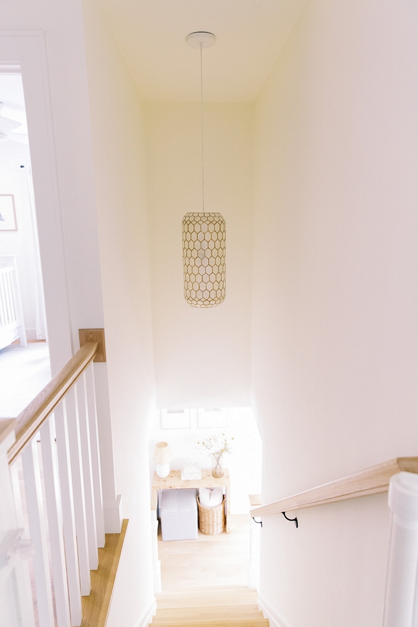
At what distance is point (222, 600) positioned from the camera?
12.4 feet

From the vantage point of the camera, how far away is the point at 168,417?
6160mm

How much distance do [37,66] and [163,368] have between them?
3.05 meters

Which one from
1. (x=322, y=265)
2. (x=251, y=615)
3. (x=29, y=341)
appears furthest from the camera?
(x=29, y=341)

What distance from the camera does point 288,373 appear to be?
8.14 feet

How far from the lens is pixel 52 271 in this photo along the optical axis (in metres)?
1.81

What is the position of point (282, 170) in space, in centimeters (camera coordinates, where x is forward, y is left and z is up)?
(253, -45, 87)

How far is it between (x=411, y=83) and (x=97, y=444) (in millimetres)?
1752

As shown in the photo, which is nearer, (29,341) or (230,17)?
(230,17)

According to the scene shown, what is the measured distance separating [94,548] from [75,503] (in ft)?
1.26

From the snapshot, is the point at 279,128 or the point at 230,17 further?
the point at 279,128

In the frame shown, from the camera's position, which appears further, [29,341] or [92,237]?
[29,341]

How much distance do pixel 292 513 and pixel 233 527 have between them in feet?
13.7

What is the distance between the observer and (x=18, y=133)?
4438 mm

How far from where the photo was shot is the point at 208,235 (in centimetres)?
379

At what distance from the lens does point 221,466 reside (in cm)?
617

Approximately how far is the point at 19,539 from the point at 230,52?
109 inches

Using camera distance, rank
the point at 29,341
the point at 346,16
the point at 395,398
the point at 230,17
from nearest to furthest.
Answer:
1. the point at 395,398
2. the point at 346,16
3. the point at 230,17
4. the point at 29,341

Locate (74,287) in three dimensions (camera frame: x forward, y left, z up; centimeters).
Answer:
(184, 59, 12)

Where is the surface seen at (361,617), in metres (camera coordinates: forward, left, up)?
(1.32, -0.48, -0.96)

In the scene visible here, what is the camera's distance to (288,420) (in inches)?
97.8

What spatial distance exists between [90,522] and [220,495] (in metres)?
4.61

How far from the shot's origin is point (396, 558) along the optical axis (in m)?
0.78
